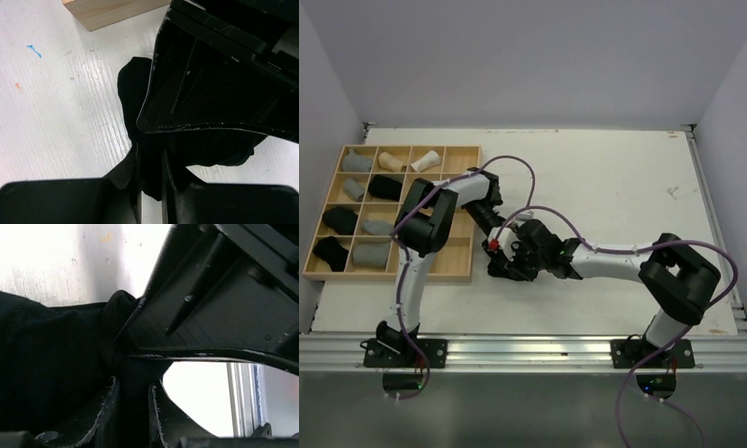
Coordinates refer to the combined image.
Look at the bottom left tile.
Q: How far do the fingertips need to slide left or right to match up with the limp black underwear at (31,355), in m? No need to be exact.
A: left by 0.04
